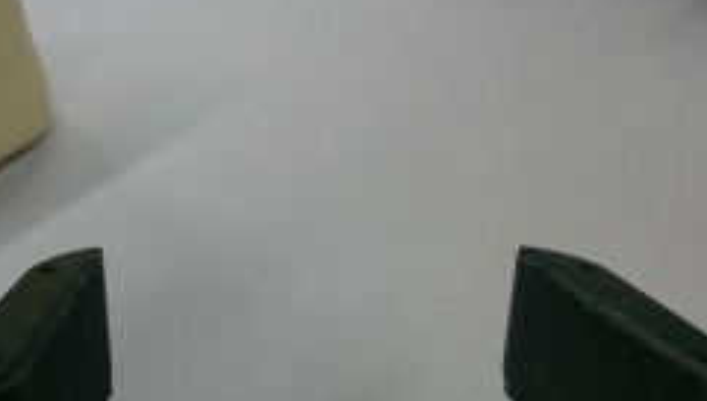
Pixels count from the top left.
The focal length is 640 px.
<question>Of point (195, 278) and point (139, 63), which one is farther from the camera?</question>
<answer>Of point (139, 63) and point (195, 278), the camera is farther from point (139, 63).</answer>
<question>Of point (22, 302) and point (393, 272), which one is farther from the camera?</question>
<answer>Of point (393, 272) and point (22, 302), the camera is farther from point (393, 272).</answer>
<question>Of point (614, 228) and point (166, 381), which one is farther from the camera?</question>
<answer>Of point (166, 381) and point (614, 228), the camera is farther from point (614, 228).</answer>
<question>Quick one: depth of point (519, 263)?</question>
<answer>The camera is separated from point (519, 263) by 9.8 centimeters.</answer>
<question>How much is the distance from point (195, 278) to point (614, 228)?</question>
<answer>As the crow flies, point (195, 278) to point (614, 228) is 13.1 centimeters.</answer>
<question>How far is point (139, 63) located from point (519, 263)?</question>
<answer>Point (139, 63) and point (519, 263) sit about 21.1 centimeters from each other.</answer>
